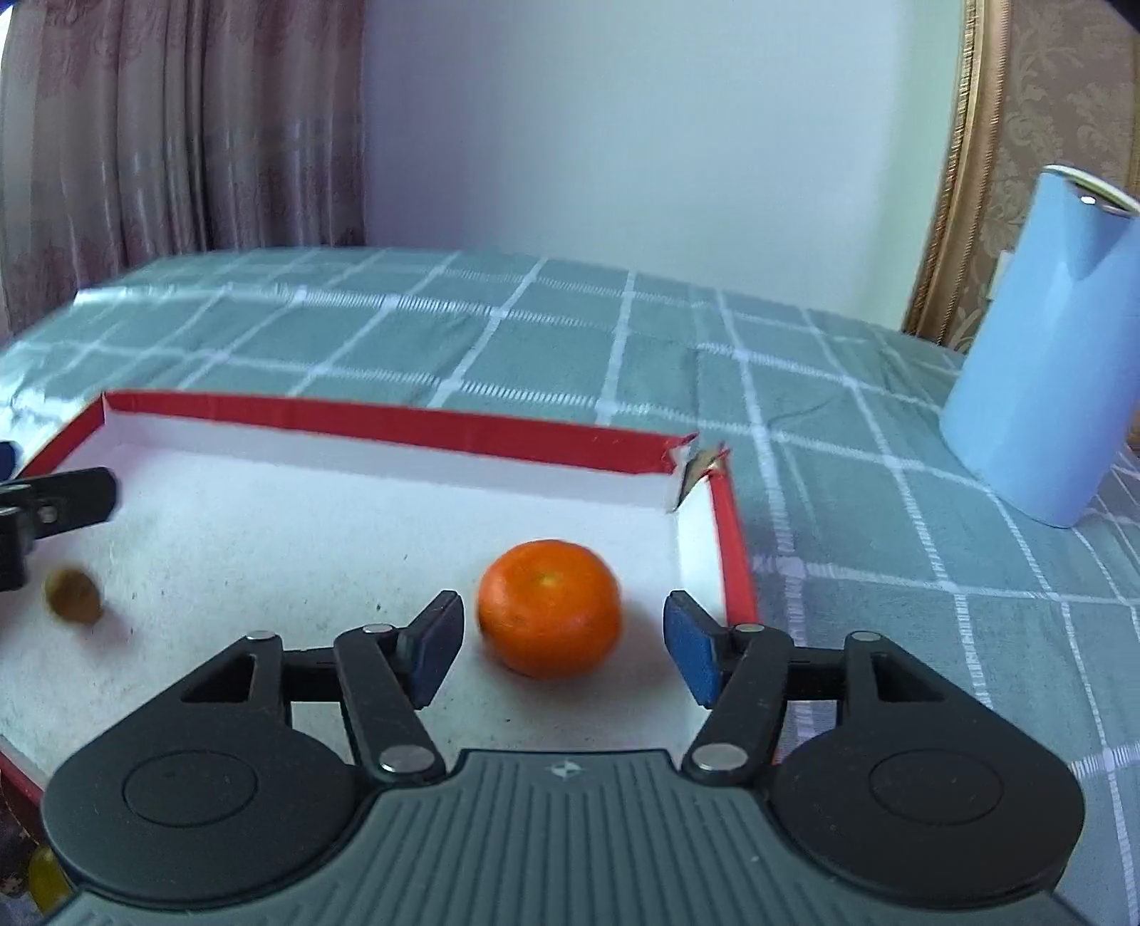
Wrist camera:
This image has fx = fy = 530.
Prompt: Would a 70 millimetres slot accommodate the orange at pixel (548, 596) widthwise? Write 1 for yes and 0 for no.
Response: 1

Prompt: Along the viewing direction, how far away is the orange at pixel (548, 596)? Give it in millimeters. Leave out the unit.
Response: 148

